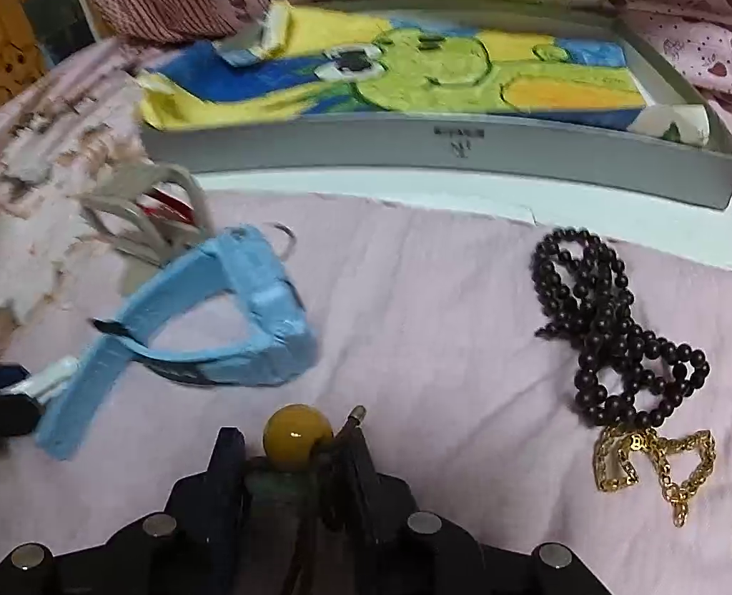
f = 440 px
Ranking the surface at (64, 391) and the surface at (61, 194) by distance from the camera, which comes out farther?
The surface at (61, 194).
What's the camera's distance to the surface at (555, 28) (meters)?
0.321 m.
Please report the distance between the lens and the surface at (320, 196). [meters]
0.211 m.
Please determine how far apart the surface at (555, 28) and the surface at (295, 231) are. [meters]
0.328 m.
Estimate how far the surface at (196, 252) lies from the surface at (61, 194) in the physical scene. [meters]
0.185 m.
